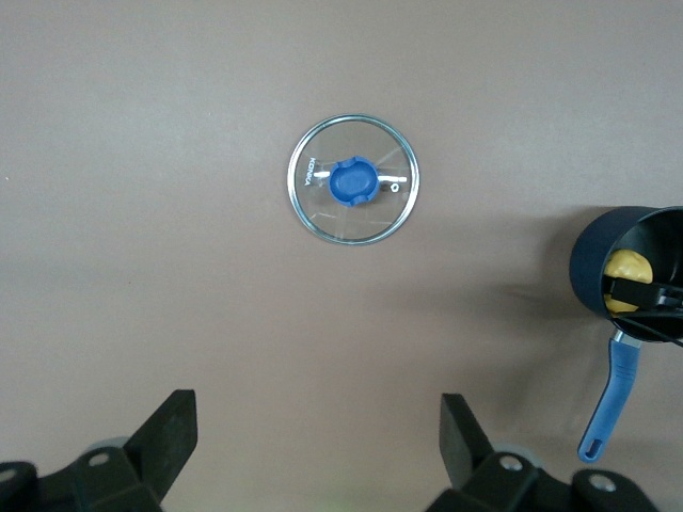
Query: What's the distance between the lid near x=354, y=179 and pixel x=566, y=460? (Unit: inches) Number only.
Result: 21.4
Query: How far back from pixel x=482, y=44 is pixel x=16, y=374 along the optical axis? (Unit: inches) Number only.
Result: 3.1
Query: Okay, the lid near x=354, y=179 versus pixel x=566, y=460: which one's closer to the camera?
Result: lid near x=354, y=179
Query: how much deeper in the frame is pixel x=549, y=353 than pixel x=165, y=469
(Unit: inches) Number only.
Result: 18.9
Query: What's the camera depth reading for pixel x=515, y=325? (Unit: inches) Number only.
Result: 23.5
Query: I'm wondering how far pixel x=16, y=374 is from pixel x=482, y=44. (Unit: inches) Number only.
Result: 31.5
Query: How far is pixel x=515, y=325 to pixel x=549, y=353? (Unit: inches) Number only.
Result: 2.7
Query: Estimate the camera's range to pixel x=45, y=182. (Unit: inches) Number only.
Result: 21.7
